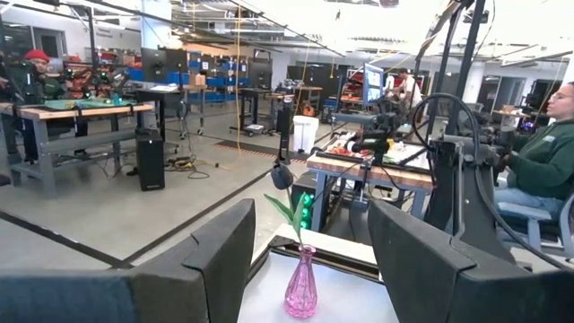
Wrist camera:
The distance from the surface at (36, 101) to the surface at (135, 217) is 1.6 m.
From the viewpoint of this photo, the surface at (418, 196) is 1.6 m away.
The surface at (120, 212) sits 2.7 m from the camera.
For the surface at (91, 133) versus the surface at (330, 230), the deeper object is the surface at (91, 133).
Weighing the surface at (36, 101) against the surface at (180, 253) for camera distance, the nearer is the surface at (180, 253).
